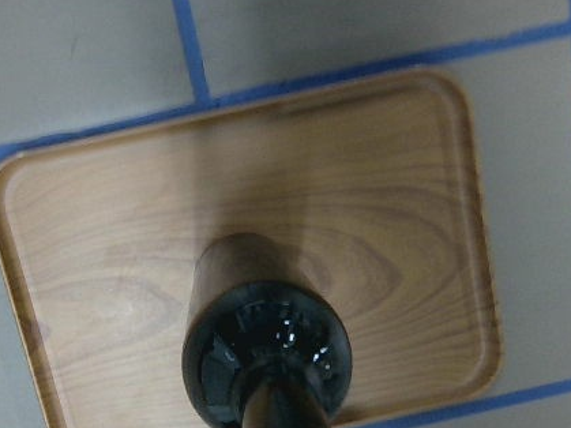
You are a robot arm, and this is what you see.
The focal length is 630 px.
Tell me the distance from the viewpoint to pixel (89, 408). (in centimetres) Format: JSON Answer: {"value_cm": 40.9}
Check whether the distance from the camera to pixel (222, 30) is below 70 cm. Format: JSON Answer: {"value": true}
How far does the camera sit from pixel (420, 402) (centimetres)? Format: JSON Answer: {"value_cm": 43.7}
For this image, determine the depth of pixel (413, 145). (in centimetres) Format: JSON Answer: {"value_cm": 41.3}
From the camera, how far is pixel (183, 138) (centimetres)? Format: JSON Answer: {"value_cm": 39.5}
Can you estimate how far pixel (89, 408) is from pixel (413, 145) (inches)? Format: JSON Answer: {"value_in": 10.8}
